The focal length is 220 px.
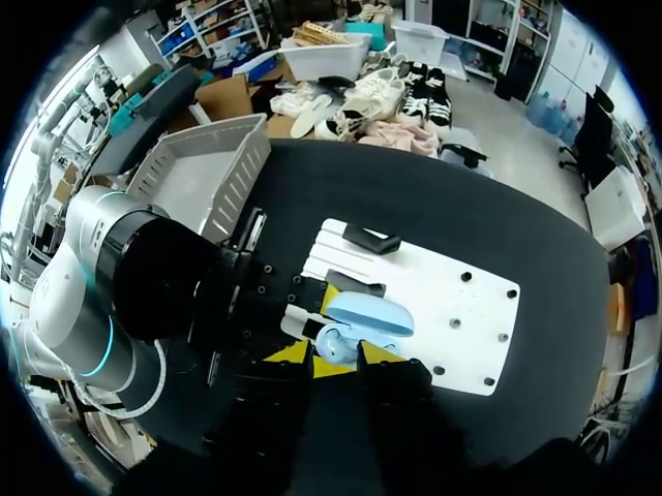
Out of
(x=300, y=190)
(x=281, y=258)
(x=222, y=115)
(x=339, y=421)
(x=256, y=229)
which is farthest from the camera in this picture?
(x=222, y=115)

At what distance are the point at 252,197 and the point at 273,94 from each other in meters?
1.63

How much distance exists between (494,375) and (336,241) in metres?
0.29

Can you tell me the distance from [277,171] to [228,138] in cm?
14.7

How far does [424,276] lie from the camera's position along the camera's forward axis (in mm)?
254

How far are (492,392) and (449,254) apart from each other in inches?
8.07

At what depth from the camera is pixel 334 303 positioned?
0.358ft

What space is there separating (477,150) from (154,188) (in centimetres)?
172.6

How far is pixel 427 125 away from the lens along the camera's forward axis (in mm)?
610

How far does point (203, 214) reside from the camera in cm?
34.5

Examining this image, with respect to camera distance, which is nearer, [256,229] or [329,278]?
[256,229]

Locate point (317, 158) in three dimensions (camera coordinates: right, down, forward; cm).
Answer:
(-3.2, -17.3, 34.4)

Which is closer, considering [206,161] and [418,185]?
[418,185]

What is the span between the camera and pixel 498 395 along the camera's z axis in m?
0.20

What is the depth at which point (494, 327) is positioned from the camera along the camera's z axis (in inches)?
8.67

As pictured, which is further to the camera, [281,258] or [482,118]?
[482,118]

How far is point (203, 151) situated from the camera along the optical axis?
0.39m

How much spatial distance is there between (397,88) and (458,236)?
755mm

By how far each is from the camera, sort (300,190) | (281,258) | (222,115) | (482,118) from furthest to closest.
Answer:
(482,118)
(222,115)
(300,190)
(281,258)

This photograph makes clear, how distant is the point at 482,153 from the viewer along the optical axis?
3.788 ft

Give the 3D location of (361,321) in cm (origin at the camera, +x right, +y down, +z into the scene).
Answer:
(1.4, 3.3, 11.1)

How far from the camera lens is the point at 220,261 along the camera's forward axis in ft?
0.43

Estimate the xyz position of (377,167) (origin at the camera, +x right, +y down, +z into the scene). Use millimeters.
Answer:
(66, -147, 323)
